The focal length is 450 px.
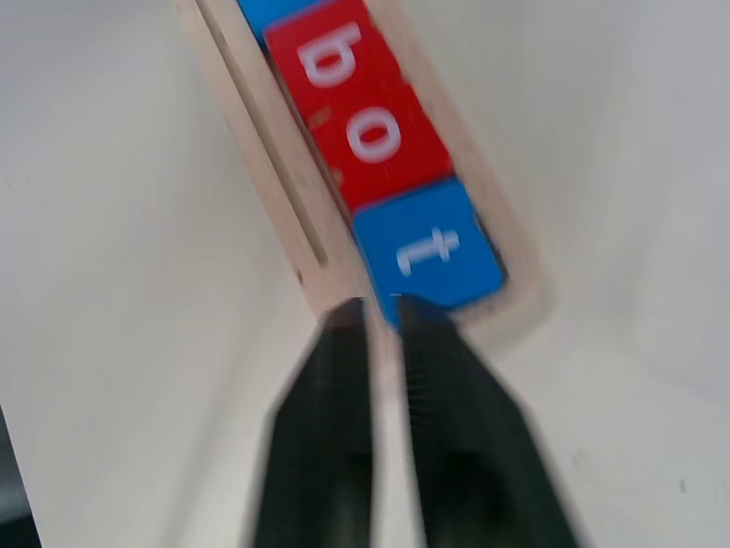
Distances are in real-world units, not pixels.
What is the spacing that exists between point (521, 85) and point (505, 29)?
2.1cm

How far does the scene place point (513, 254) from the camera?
0.396 feet

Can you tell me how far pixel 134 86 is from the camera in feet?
0.520

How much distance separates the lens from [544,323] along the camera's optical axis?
0.392 ft

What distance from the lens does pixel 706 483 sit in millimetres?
111

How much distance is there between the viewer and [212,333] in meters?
0.136

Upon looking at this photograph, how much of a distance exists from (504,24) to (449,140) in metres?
0.048

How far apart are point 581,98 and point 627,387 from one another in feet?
0.275

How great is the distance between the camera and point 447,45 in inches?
5.40

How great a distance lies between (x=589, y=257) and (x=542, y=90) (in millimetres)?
52

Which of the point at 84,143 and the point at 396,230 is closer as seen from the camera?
the point at 396,230

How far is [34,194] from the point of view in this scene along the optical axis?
0.158 m

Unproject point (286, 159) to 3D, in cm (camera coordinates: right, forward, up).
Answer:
(-2.0, 12.8, 3.3)

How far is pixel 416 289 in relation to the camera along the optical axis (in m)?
0.109

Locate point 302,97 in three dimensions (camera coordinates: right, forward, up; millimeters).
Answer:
(-15, 124, 48)

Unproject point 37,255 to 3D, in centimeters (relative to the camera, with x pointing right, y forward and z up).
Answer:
(-11.0, 15.3, 0.6)

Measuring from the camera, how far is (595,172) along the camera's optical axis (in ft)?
0.417

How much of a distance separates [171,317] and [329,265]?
5.6cm

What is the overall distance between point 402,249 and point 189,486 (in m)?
0.091
